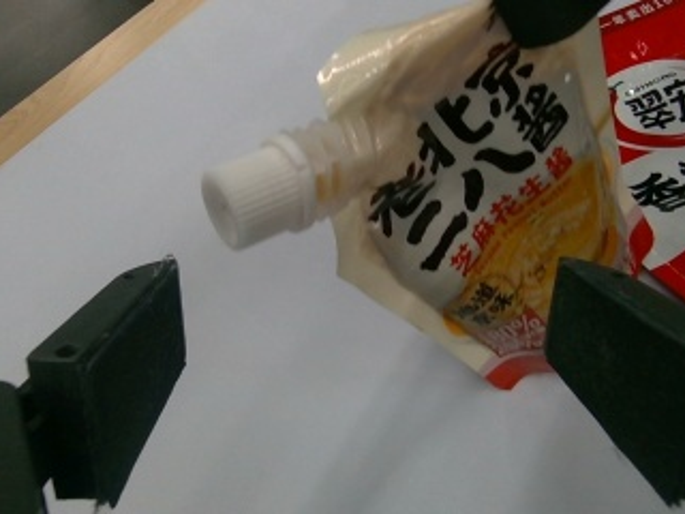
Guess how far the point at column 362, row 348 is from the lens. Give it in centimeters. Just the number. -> 21.5
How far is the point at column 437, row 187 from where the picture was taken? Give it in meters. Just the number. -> 0.126
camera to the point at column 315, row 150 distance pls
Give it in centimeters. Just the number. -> 9.3
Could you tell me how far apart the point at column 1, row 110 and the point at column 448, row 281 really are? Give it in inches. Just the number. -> 65.4
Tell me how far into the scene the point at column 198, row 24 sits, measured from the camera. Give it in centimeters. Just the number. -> 37.3
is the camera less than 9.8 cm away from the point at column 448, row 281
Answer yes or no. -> No.
